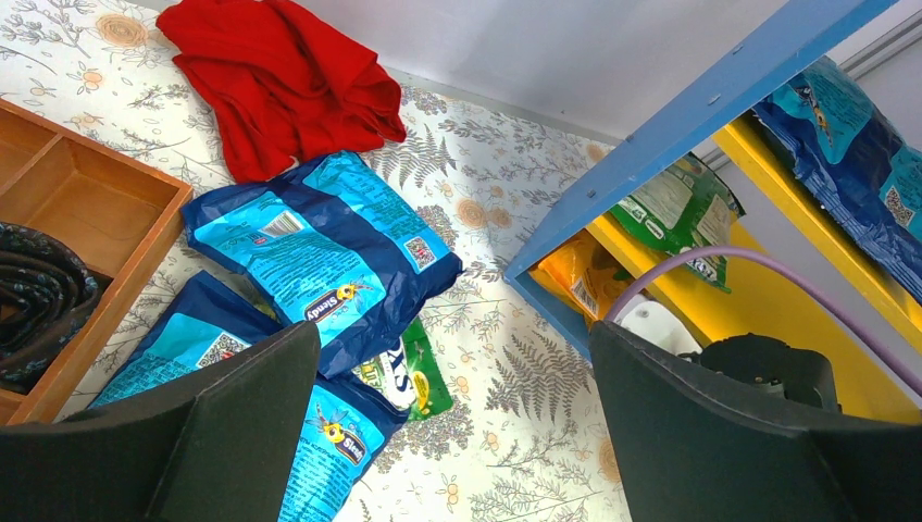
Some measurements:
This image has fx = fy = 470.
> Which side should I shove the red cloth at pixel 296,86 from, left or right, so it slides out of the frame across the closer side edge?
Right.
> Which half of the frame is the better place to drop a tool that must not touch the red cloth at pixel 296,86, left or right?
Right.
